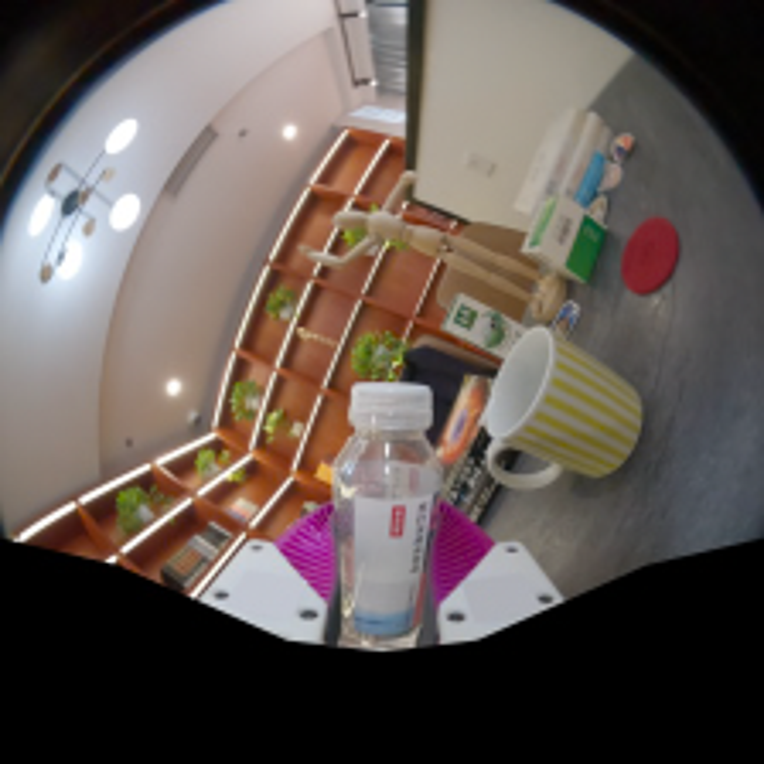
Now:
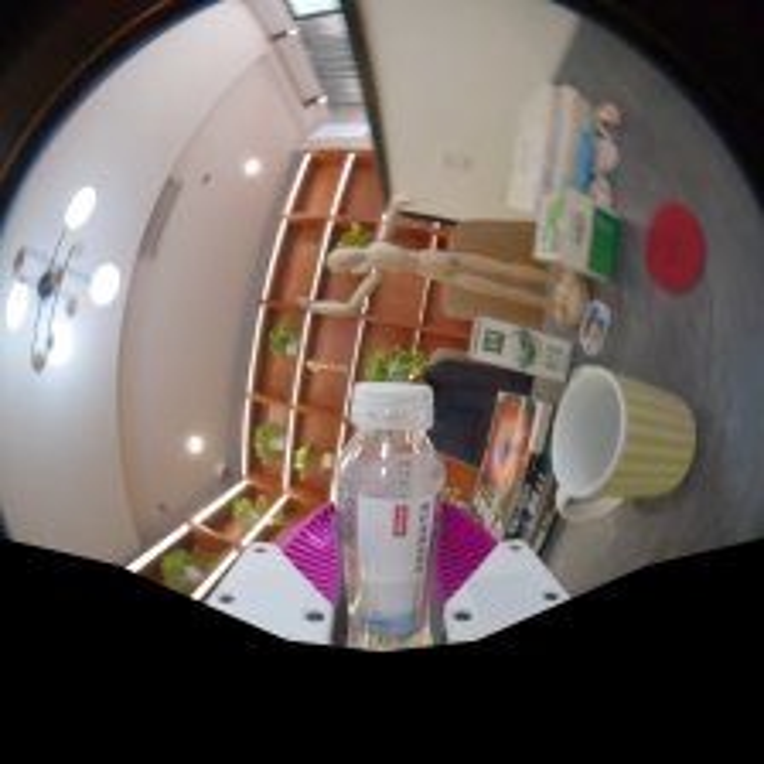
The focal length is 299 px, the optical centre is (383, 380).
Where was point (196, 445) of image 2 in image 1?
[174, 388]
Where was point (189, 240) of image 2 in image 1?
[212, 188]
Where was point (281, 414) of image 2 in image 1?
[262, 374]
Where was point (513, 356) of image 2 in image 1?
[481, 334]
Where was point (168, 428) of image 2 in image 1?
[151, 365]
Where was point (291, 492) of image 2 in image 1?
[256, 453]
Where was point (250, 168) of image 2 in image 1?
[287, 133]
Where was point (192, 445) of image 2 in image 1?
[170, 388]
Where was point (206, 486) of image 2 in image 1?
[175, 430]
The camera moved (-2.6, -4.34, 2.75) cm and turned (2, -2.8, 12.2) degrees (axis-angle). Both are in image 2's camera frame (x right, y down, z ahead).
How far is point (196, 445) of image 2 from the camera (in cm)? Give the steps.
In image 1: (174, 388)
Lens distortion: too large to triangulate
Estimated depth ≈ 196.9 cm
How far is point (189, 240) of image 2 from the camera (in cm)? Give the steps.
In image 1: (212, 188)
Lens distortion: too large to triangulate
Estimated depth ≈ 144.0 cm
